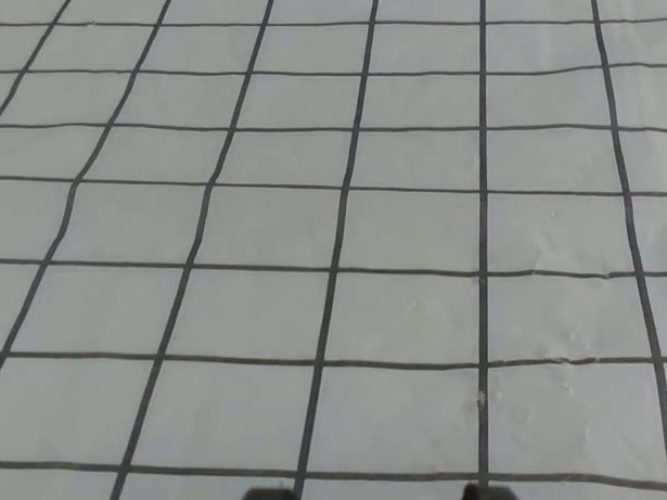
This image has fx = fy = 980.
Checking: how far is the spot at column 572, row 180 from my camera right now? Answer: roughly 341 millimetres
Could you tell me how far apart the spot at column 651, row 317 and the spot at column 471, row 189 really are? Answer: roughly 81 millimetres
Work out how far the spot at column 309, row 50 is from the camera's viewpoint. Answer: roughly 419 millimetres
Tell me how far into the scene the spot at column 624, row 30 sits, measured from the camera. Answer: roughly 415 millimetres
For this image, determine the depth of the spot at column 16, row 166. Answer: roughly 367 millimetres
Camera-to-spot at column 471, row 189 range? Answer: roughly 341 millimetres
